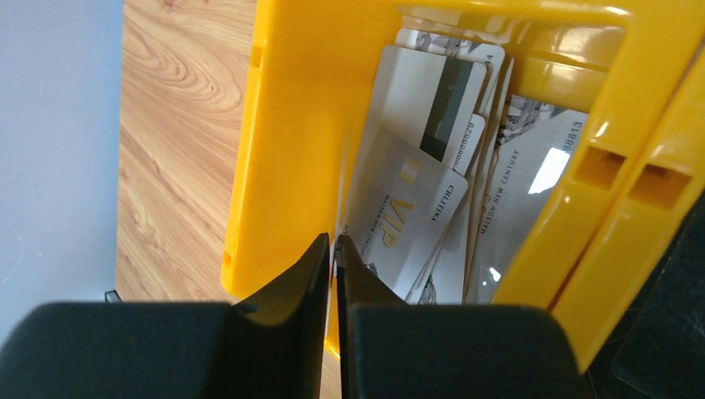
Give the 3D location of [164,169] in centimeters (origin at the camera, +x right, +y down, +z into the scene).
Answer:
(-19.5, -3.0, 37.5)

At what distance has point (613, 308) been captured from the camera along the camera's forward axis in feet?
0.223

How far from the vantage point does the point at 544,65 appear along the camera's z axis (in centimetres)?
13.1

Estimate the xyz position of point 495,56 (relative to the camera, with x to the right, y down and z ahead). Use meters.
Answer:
(0.055, -0.053, 0.133)

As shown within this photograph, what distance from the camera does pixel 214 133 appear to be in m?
0.301

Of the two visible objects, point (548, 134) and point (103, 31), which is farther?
point (103, 31)

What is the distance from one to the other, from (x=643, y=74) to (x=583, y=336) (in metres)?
0.051

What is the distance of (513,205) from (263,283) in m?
0.120

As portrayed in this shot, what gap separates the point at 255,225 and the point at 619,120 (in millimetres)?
132

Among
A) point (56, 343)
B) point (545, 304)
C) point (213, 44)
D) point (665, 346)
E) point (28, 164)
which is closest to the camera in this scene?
point (56, 343)

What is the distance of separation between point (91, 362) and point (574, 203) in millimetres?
80

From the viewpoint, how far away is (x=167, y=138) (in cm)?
36.0

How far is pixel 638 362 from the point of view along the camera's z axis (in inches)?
4.48

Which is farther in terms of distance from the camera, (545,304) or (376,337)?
(545,304)

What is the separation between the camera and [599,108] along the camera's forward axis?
66 mm

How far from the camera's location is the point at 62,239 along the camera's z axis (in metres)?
0.487

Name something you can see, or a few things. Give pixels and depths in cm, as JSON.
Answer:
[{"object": "bin", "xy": [292, 125], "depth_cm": 14.7}]

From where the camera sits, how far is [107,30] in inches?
16.27
